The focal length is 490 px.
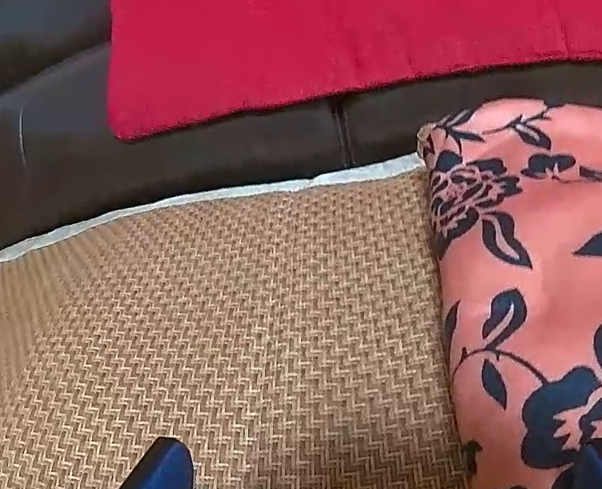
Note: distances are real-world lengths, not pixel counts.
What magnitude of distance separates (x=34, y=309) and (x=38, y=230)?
19.1 cm

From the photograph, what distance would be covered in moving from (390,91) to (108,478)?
0.381m

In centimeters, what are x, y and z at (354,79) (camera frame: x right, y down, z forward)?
(4.5, -15.1, 42.9)

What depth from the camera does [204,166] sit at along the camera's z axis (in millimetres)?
468

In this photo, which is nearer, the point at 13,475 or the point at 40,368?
the point at 13,475

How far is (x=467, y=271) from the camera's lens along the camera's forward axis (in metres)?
0.193

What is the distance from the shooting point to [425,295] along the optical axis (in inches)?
10.37

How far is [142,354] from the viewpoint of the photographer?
275 mm

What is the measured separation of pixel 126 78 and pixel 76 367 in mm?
306

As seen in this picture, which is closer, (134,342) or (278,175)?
(134,342)

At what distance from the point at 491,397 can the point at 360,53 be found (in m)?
0.357

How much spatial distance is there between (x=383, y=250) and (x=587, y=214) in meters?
0.145

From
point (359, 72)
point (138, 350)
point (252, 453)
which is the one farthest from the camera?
point (359, 72)

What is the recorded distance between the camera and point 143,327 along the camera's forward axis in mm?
295

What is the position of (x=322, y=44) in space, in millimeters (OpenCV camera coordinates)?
(15, -186, 430)

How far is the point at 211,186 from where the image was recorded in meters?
0.471

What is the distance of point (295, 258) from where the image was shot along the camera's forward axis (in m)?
0.316

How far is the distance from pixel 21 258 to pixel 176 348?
0.275 m

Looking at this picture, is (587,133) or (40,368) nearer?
(587,133)

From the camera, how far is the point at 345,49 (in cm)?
42.7

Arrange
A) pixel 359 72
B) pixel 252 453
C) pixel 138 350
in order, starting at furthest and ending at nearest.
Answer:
1. pixel 359 72
2. pixel 138 350
3. pixel 252 453

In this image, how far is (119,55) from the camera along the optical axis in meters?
0.460

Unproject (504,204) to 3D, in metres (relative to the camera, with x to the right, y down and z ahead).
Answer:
(0.090, -0.019, 0.206)
